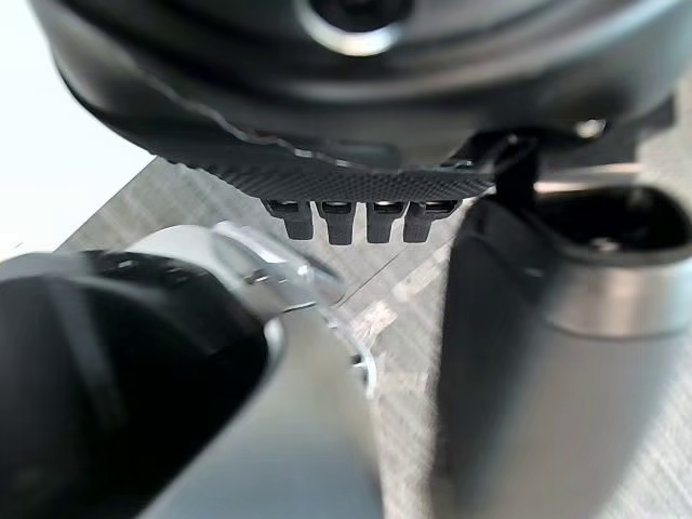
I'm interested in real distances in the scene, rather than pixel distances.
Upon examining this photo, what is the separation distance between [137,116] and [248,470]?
0.072m

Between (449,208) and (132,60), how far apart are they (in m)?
0.089

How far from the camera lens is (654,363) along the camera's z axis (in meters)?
0.044

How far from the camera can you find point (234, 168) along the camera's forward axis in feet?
0.211

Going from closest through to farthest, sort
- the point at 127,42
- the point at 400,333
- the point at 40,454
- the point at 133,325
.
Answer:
the point at 127,42 → the point at 40,454 → the point at 133,325 → the point at 400,333

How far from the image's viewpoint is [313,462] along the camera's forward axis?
0.279 feet

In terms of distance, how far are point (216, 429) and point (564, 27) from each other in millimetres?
95

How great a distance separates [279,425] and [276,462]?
0.010 meters

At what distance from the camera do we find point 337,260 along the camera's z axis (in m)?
0.642

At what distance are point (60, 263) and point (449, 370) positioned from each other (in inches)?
4.63

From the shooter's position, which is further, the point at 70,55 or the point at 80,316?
the point at 80,316

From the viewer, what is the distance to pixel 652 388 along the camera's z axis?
0.045m

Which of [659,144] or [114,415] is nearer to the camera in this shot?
[114,415]

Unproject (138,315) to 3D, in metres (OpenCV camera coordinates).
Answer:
(-0.067, 0.012, 0.097)

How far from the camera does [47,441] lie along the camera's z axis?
74 mm

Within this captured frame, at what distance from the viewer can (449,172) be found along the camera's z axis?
0.063 m

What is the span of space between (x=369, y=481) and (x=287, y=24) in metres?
0.107

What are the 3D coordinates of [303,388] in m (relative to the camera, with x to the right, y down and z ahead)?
(-0.019, 0.036, 0.104)

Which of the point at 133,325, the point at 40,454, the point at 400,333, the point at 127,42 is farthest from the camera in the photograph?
the point at 400,333

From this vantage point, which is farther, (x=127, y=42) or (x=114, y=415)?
(x=114, y=415)

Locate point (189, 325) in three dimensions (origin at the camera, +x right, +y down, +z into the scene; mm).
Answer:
(-55, 16, 104)

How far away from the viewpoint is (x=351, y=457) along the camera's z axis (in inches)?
3.81

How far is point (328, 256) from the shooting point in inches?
25.22
